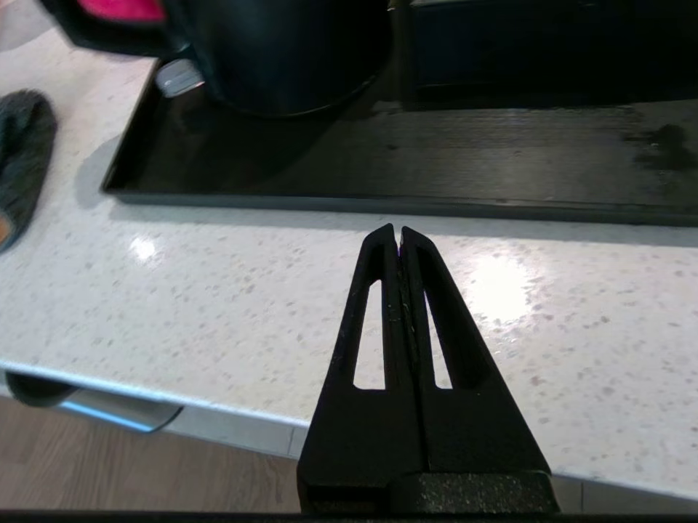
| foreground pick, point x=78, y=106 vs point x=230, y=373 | point x=230, y=373 |
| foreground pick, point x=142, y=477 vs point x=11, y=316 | point x=11, y=316 |
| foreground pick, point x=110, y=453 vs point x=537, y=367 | point x=537, y=367 |
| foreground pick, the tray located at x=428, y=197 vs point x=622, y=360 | point x=622, y=360 |
